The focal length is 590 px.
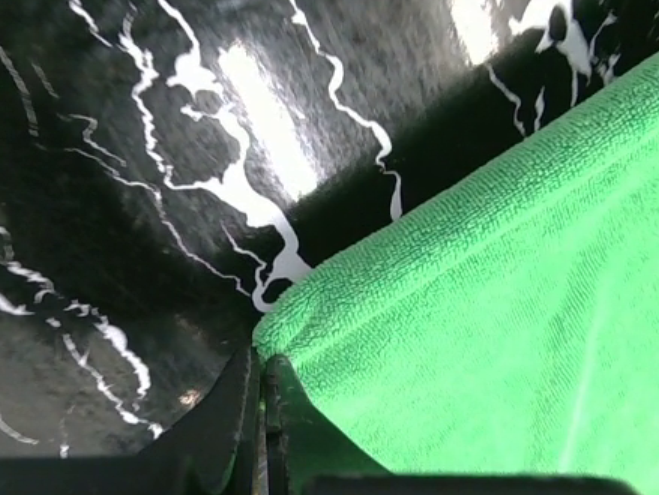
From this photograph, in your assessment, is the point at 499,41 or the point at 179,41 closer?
the point at 179,41

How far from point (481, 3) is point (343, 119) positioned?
1.83 inches

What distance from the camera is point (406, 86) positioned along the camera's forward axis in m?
0.161

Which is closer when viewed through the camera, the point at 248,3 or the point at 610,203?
the point at 248,3

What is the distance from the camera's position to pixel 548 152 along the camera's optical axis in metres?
0.155

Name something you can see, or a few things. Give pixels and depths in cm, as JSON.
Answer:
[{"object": "green towel", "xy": [541, 317], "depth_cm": 18.9}, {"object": "table", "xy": [15, 107], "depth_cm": 12.6}]

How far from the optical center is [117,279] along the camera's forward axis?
148mm

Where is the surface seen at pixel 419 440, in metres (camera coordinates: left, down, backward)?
(-0.029, 0.063, -0.191)

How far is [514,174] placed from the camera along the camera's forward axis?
154 millimetres

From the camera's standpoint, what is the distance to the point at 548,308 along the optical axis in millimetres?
189

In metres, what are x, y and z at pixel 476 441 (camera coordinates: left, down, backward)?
(-0.050, 0.067, -0.202)

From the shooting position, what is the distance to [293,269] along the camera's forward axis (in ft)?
0.548

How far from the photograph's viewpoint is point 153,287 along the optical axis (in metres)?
0.153

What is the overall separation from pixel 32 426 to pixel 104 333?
35 mm

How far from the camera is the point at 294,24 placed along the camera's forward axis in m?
0.144

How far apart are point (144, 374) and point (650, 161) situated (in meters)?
0.158

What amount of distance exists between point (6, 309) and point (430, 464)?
0.142m

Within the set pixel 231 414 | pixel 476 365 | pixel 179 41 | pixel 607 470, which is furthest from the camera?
pixel 607 470
